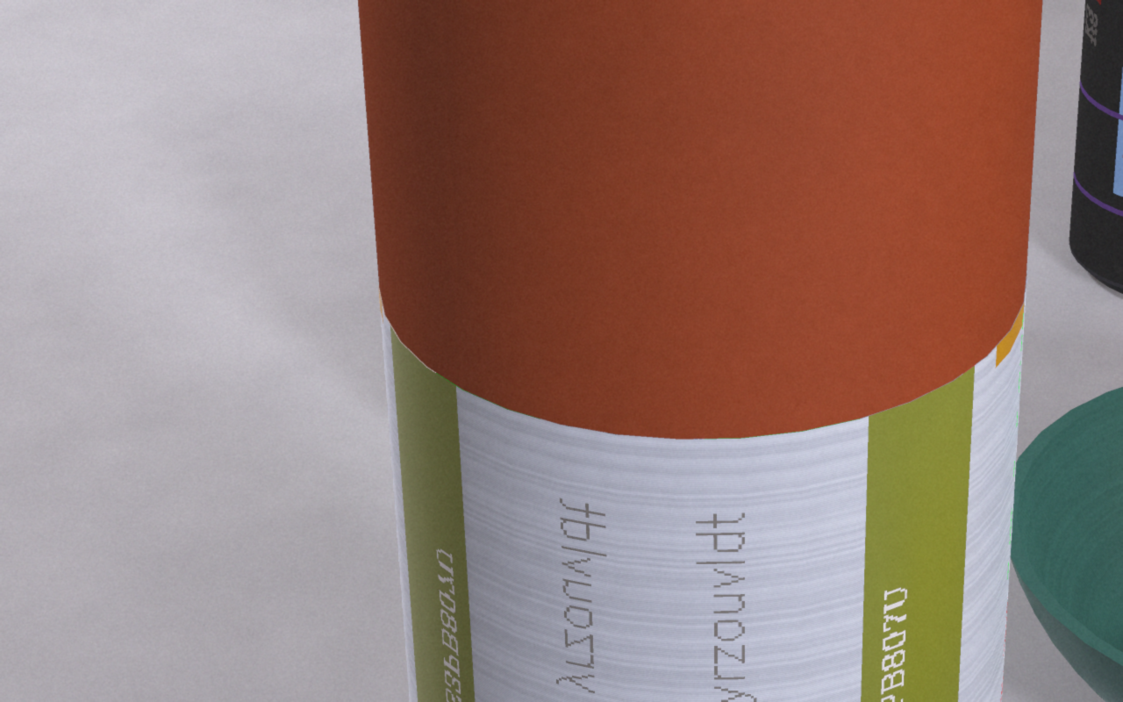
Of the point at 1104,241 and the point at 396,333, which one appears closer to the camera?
the point at 396,333

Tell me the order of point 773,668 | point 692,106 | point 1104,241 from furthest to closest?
point 1104,241 → point 773,668 → point 692,106

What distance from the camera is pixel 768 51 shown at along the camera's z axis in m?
0.318

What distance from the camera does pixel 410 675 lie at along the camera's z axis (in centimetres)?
40.6

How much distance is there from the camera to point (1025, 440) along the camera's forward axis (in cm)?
62.9

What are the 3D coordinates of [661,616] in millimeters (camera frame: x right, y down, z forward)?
(13, 34, 358)

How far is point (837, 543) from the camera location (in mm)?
355

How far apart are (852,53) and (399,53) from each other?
0.057 metres

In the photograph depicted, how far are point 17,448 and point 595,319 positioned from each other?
1.078ft

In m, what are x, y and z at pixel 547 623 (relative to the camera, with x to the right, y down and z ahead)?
(-0.002, 0.036, 0.365)

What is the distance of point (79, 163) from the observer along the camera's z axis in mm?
765

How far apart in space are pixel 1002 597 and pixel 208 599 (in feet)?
0.780

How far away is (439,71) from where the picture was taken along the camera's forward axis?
0.334 metres

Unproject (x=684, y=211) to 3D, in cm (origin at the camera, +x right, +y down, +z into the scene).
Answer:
(1.4, -1.6, 32.8)

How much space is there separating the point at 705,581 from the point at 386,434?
0.291 m

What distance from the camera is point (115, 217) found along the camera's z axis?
737 mm

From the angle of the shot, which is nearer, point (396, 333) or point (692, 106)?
point (692, 106)

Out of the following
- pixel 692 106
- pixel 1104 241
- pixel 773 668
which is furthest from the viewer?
pixel 1104 241

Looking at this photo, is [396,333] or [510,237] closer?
[510,237]

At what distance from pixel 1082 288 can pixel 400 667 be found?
21.8 cm

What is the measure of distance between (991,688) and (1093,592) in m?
0.166

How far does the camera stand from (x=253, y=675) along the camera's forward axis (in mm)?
563

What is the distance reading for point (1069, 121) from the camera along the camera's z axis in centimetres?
76.8
